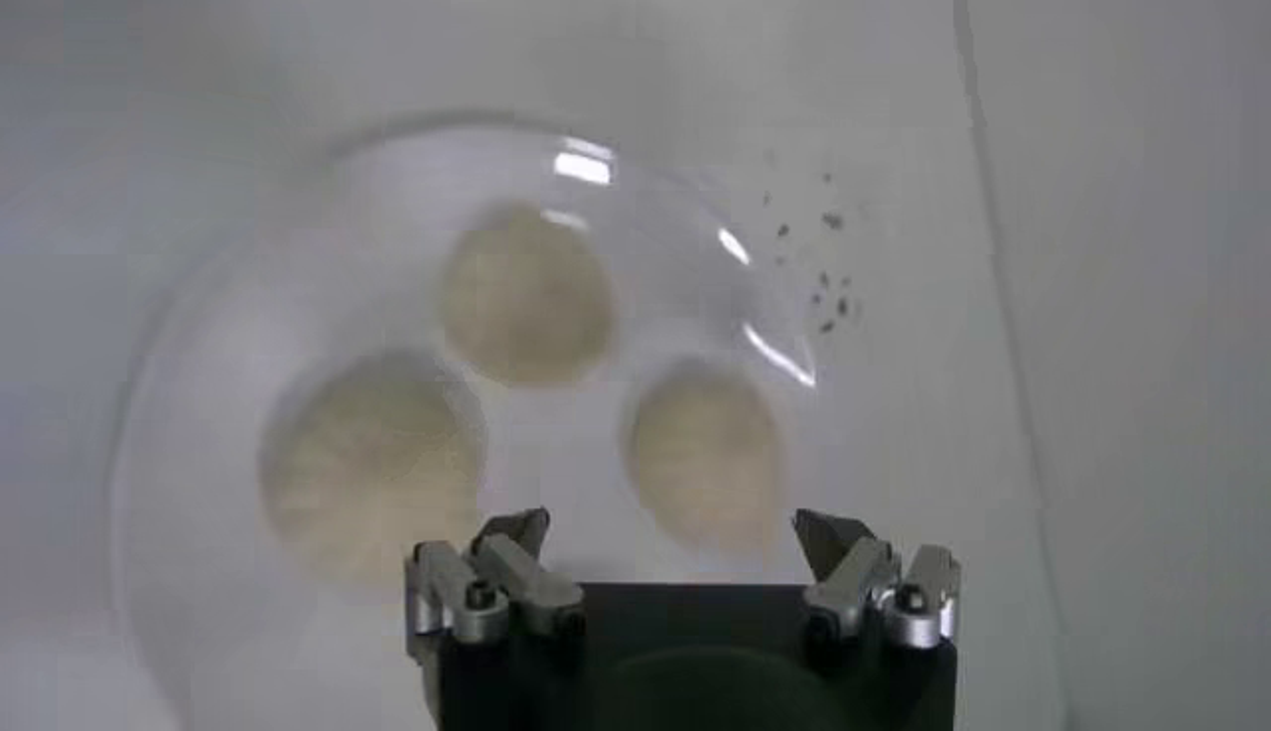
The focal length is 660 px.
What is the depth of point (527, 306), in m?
0.320
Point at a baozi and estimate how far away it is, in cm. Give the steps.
Pixel: (706, 457)
Opposite edges: (704, 360), (704, 549)
Size in pixels = 549 - 360 = 189 px
Real size ~ 9.9 cm
Depth = focal length * real size / size in pixels = 660 * 9.9 / 189 = 34.6 cm
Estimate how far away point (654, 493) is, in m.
0.335
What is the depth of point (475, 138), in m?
0.305
